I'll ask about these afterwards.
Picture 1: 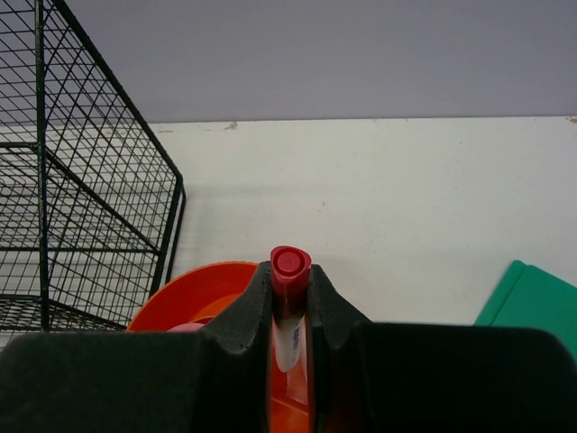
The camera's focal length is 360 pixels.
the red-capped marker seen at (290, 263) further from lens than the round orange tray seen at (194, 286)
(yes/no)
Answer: no
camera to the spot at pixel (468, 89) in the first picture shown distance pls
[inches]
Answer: The depth is 14.6 inches.
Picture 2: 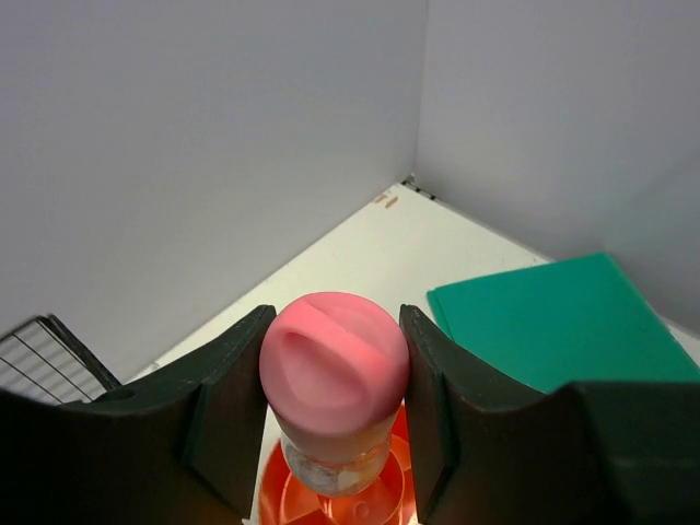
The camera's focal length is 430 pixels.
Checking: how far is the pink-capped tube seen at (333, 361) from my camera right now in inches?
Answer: Maybe 4.4 inches.
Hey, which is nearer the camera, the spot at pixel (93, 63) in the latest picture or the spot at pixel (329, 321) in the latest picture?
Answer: The spot at pixel (329, 321) in the latest picture sits closer.
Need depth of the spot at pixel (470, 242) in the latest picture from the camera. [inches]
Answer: Approximately 23.4 inches.
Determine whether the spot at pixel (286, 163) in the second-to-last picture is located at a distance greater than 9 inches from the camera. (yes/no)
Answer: yes
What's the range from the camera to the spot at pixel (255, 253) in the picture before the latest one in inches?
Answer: 13.8 inches, roughly.
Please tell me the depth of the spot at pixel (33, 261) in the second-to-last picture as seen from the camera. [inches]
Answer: That's 14.6 inches.
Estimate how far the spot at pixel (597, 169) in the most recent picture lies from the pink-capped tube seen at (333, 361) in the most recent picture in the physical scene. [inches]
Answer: My estimate is 20.2 inches.
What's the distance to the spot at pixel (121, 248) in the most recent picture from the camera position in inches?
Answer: About 15.6 inches.
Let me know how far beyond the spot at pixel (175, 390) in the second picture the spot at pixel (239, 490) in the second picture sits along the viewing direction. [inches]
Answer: Approximately 1.0 inches.
